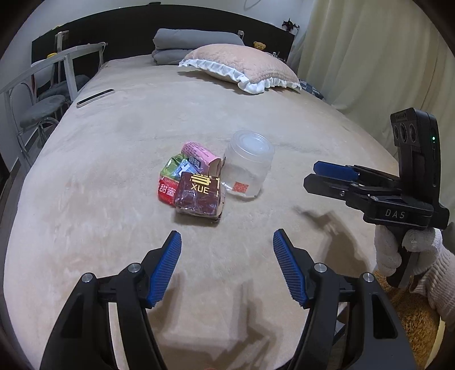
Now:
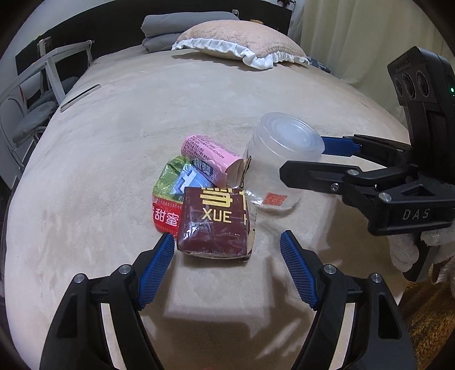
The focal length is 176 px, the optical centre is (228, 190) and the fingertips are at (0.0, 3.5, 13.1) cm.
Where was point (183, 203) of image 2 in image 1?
[180, 180]
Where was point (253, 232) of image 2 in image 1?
[222, 204]
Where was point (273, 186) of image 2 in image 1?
[240, 178]
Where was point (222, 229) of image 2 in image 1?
[202, 196]
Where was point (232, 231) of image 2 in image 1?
[208, 199]
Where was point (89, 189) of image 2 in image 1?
[110, 169]
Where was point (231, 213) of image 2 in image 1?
[208, 188]
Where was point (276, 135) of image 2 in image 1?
[242, 144]
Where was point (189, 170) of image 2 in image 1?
[185, 163]
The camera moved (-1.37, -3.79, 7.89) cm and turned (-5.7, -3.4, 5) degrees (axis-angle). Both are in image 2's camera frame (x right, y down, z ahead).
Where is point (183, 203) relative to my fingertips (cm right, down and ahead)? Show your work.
In image 1: (180, 180)
Lens distortion: small
Without the rotation = (180, 180) rotated by (5.7, 3.4, -5) degrees = (189, 166)
Parallax in y = 166 - 203 = -37 px
Pixels from centre = 166 - 190 = -24 px
Depth = (focal length × move down - pixels from centre × move ahead) / parallax = (176 × (-3.79) - (-24) × 7.89) / (-37) = (-667.04 - (-189.36)) / (-37) = -477.68 / (-37) = 12.9 cm
Right of the camera = (x - centre x) × depth / focal length = (183 - 228) × 12.9 / 176 = -3.3 cm
Down from the camera = (y - centre y) × depth / focal length = (203 - 190) × 12.9 / 176 = 1.0 cm
From the fingertips = (right, down, depth) - fingertips = (-3.3, 1.0, 12.9) - (0.0, 3.5, 13.1) = (-3.3, -2.5, -0.2) cm
Is that point where the fingertips would close? no
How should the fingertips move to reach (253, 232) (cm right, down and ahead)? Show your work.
In image 1: (222, 204)
Lens distortion: small
Without the rotation = (222, 204) rotated by (5.7, 3.4, -5) degrees = (233, 186)
Parallax in y = 186 - 232 = -46 px
Pixels from centre = 186 - 190 = -4 px
Depth = (focal length × move down - pixels from centre × move ahead) / parallax = (176 × (-3.79) - (-4) × 7.89) / (-46) = (-667.04 - (-31.56)) / (-46) = -635.48 / (-46) = 13.8 cm
Right of the camera = (x - centre x) × depth / focal length = (253 - 228) × 13.8 / 176 = 2.0 cm
Down from the camera = (y - centre y) × depth / focal length = (232 - 190) × 13.8 / 176 = 3.3 cm
From the fingertips = (right, down, depth) - fingertips = (2.0, 3.3, 13.8) - (0.0, 3.5, 13.1) = (2.0, -0.2, 0.7) cm
Is that point where the fingertips would close? maybe
